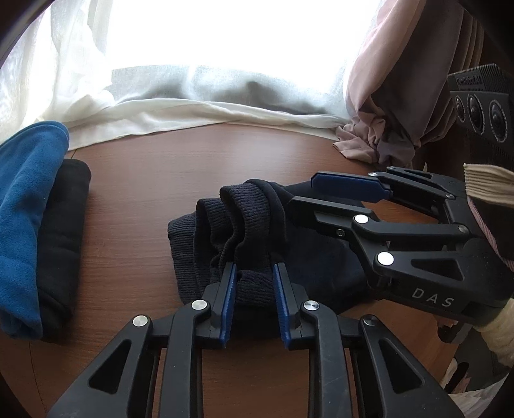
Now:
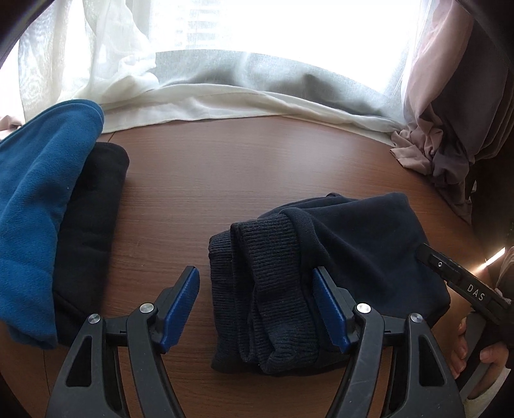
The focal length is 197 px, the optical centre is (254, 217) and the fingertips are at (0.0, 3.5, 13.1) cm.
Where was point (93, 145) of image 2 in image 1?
[61, 161]
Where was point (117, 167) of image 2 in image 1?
[81, 180]
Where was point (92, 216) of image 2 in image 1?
[64, 222]
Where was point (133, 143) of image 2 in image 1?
[93, 158]
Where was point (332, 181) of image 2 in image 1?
[274, 177]
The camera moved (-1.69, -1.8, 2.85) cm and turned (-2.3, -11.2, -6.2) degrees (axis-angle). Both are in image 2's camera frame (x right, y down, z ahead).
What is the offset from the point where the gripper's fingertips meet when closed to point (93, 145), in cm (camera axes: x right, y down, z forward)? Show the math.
Match in image 1: (61, 161)
Lens distortion: too large to triangulate
Depth by eye ≈ 12.3 cm
Right of the camera ≈ -14.5 cm
Down from the camera ≈ -6.4 cm
Offset = (right, down, depth) − fingertips = (-14.5, -6.4, 12.3) − (0.0, 3.5, 13.1) = (-14.5, -9.9, -0.8) cm
Would the fingertips close on that exact spot? no
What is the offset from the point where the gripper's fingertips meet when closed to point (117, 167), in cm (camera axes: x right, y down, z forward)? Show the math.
Match in image 1: (81, 180)
Lens distortion: too large to triangulate
Depth by eye ≈ 16.0 cm
Right of the camera ≈ -14.0 cm
Down from the camera ≈ -5.1 cm
Offset = (right, down, depth) − fingertips = (-14.0, -5.1, 16.0) − (0.0, 3.5, 13.1) = (-14.0, -8.6, 2.9) cm
Would the fingertips close on that exact spot? no
